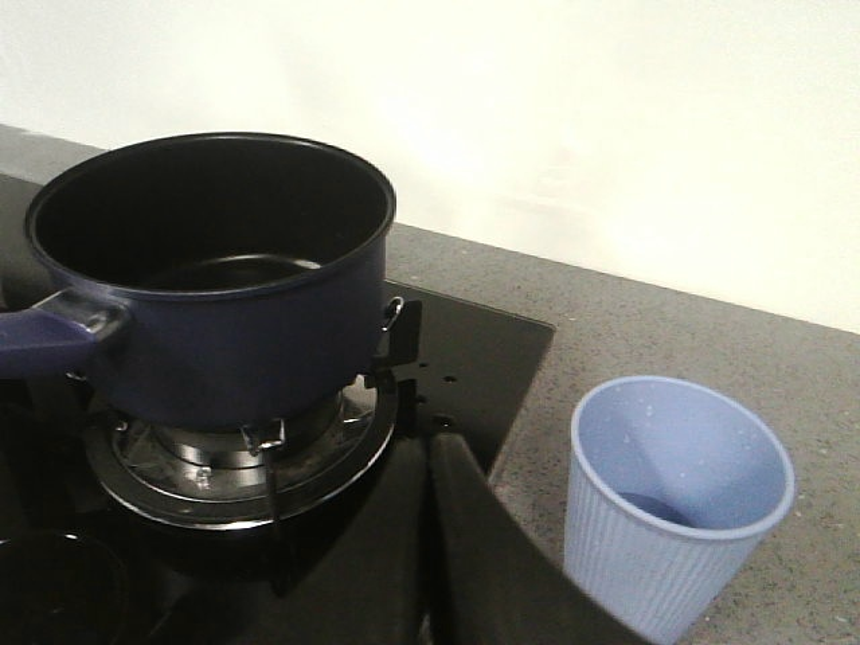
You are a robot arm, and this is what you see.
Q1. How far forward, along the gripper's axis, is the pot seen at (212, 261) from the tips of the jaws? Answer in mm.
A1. 292

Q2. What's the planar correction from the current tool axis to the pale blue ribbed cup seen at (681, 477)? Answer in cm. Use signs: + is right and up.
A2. [+11.5, -10.8]

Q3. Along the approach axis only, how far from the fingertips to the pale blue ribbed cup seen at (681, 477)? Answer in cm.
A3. 15.6

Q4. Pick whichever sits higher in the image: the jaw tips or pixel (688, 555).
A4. The jaw tips

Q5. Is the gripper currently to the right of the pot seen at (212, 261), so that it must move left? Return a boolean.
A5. True

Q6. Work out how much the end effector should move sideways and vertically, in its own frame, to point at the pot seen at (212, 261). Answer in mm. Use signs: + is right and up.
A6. [-132, -44]

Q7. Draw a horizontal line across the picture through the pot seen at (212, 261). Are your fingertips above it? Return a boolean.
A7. False

